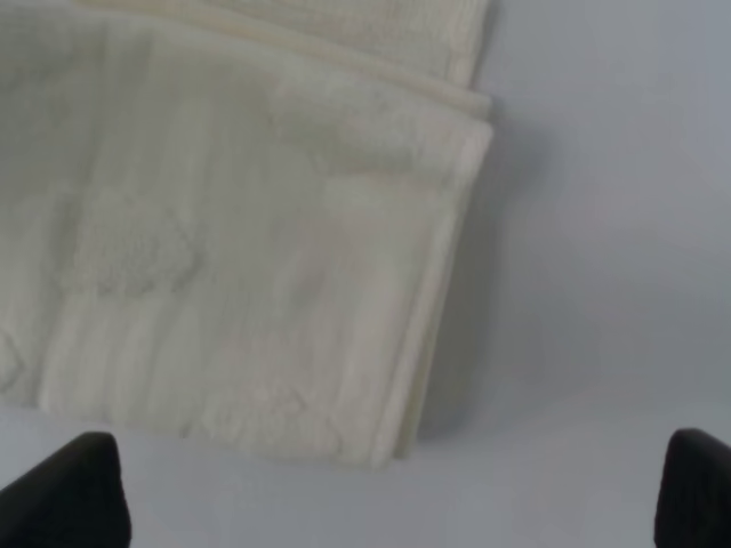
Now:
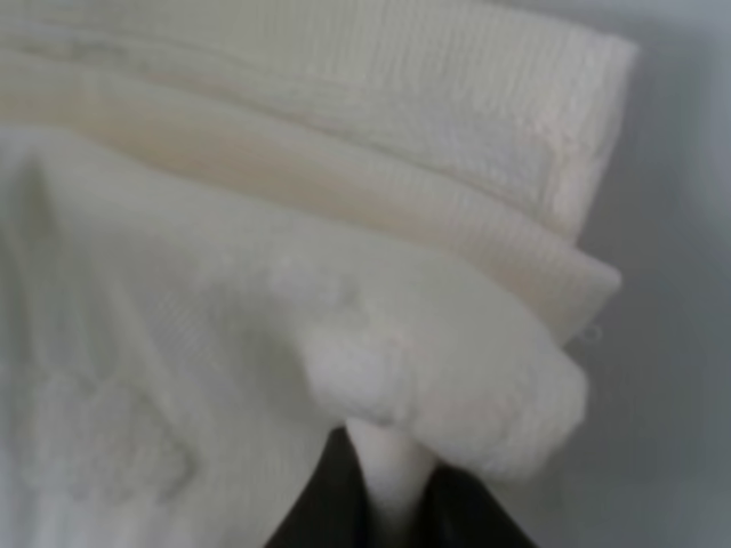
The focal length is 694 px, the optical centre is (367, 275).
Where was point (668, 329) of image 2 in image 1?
[473, 234]
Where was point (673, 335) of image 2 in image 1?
[476, 238]
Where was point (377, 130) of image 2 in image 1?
[310, 84]
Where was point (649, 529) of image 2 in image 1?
[464, 382]
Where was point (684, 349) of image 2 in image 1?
[482, 248]
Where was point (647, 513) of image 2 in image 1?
[463, 369]
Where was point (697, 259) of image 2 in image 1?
[488, 188]
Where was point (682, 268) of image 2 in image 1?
[480, 193]
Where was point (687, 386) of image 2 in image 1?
[484, 273]
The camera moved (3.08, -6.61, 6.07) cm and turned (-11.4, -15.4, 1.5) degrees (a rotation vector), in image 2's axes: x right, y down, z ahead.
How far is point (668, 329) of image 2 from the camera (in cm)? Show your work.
Match in image 1: (473, 234)
Lens distortion: small
Without the rotation = (473, 234) rotated by (11.4, 15.4, -1.5) degrees = (682, 76)
Disparity in y = 76 − 329 = -253 px
Pixels from centre = 76 − 275 = -199 px
Depth = (focal length × move down − pixels from centre × move ahead) / disparity = (694 × (-6.61) − (-199) × 6.07) / (-253) = (-4587.34 − (-1207.93)) / (-253) = -3379.41 / (-253) = 13.4 cm
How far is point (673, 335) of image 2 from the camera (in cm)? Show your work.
Match in image 1: (476, 238)
Lens distortion: small
Without the rotation = (476, 238) rotated by (11.4, 15.4, -1.5) degrees = (686, 80)
Disparity in y = 80 − 335 = -255 px
Pixels from centre = 80 − 275 = -195 px
Depth = (focal length × move down − pixels from centre × move ahead) / disparity = (694 × (-6.61) − (-195) × 6.07) / (-255) = (-4587.34 − (-1183.65)) / (-255) = -3403.69 / (-255) = 13.3 cm
